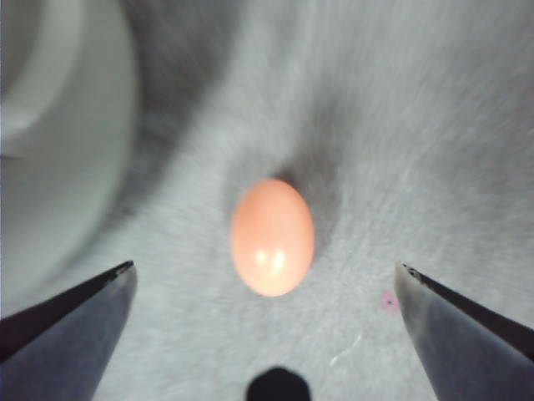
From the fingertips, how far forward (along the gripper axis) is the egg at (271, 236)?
4.7 cm
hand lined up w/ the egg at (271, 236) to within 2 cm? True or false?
true
